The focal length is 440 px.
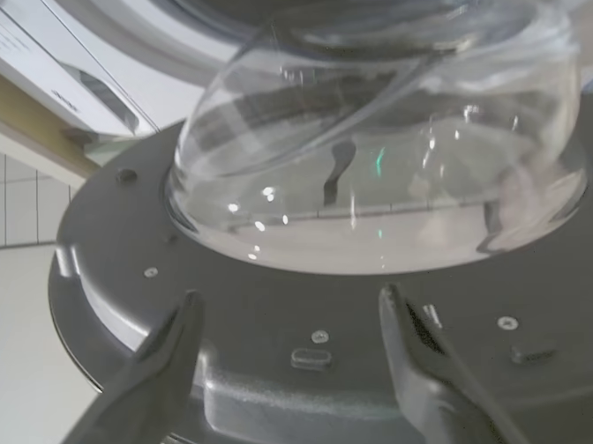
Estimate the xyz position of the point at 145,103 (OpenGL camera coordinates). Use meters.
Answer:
(-0.140, 0.109, -0.400)

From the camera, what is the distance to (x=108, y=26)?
1.035 ft

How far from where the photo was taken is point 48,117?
0.425 metres

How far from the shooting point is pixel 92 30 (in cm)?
32.0

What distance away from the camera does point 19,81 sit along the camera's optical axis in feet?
1.258

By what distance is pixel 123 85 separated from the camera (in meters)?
0.378

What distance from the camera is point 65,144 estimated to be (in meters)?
0.441

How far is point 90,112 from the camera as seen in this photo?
419mm

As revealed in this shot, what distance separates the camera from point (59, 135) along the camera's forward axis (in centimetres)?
43.5

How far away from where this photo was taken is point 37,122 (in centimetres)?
41.3
